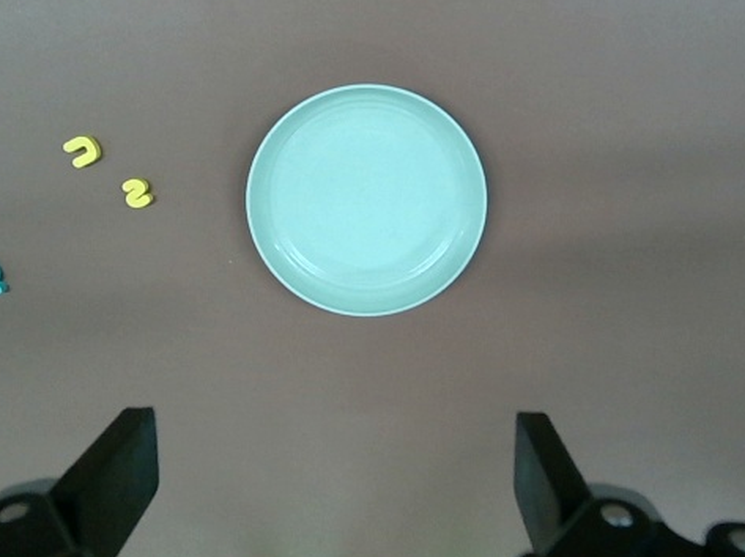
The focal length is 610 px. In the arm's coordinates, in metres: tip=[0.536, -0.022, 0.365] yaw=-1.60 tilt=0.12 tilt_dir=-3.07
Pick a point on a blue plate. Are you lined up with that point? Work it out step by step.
Blue plate: at (366, 194)
Going straight down, the gripper lands at: (359, 176)
Gap right in the picture ~ 0.005 m
Gap up in the picture ~ -0.016 m
Picture right, in the arm's axes = (cos(yaw), sin(yaw)) = (cos(-1.60), sin(-1.60)) = (-0.029, -1.000)
Picture up, in the arm's axes = (-sin(yaw), cos(yaw)) = (1.000, -0.029)
Move = gap right * picture right + gap up * picture up = 0.005 * (-0.029, -1.000) + (-0.016) * (1.000, -0.029) = (-0.016, -0.005) m
Target = tip + move = (0.536, -0.022) + (-0.016, -0.005) = (0.520, -0.027) m
Length of the move = sqrt((-0.016)**2 + (-0.005)**2) = 0.017 m
Lined up (within 0.02 m)? 0.017 < 0.02, so yes
